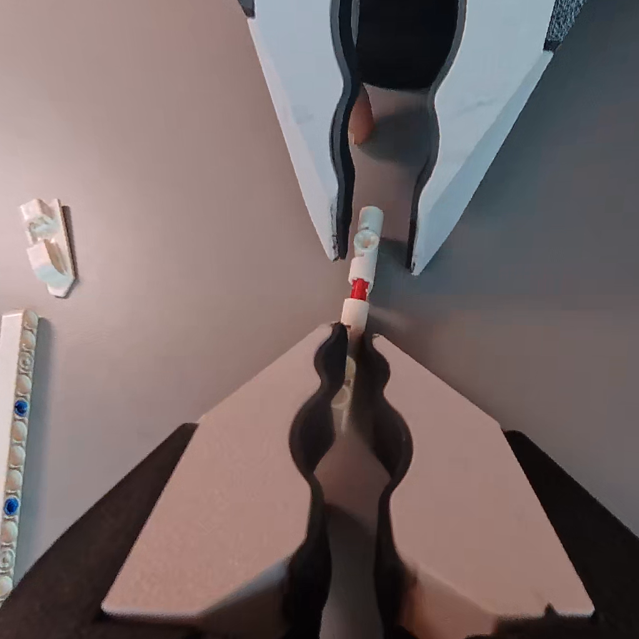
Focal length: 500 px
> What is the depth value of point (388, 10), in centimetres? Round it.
18 centimetres
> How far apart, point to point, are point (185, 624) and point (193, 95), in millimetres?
197 millimetres
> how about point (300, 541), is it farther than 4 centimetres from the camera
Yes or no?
yes
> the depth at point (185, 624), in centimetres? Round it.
6 centimetres
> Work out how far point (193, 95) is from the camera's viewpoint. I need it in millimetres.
212 millimetres
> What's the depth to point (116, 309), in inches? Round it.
7 inches
